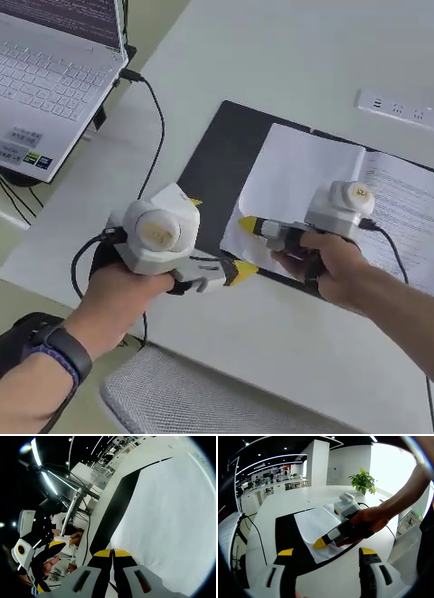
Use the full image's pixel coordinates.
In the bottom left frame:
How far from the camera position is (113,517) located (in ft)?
0.615

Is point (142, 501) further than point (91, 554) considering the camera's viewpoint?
No

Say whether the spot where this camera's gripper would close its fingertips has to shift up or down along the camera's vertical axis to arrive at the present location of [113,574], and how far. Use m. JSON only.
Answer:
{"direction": "down", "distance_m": 0.037}

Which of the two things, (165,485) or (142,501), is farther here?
(142,501)

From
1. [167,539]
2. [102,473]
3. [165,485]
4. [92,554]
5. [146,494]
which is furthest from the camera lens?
[102,473]

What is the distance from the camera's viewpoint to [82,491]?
36.2cm

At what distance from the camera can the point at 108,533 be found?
17.4cm

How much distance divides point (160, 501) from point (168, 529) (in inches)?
1.89

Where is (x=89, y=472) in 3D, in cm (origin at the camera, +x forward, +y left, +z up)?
(348.7, 123.6, 274.6)

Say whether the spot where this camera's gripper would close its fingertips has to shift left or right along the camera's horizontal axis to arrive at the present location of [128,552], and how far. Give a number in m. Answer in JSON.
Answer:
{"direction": "right", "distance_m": 0.024}

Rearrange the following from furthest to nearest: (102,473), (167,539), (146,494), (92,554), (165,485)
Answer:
(102,473), (92,554), (146,494), (165,485), (167,539)

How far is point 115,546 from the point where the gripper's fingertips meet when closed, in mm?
10

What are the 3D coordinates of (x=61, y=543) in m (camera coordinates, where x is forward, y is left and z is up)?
(0.120, 0.105, -0.053)

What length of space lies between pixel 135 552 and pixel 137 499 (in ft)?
0.340

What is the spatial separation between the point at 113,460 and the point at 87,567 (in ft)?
8.941

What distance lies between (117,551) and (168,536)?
77 mm

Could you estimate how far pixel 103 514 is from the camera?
25.0 centimetres

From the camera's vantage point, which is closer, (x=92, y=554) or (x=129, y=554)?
(x=129, y=554)

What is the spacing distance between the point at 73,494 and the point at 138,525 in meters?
0.400

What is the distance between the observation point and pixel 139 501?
0.437 feet

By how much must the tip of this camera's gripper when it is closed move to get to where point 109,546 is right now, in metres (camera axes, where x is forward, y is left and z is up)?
(0.020, 0.006, 0.002)

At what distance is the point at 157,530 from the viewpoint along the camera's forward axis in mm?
77

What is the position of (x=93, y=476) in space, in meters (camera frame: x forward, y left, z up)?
(3.198, 0.872, 2.195)

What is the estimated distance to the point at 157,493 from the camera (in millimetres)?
99

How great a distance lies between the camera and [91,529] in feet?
0.975

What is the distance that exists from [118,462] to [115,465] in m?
0.218

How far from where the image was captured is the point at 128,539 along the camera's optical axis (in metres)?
0.114
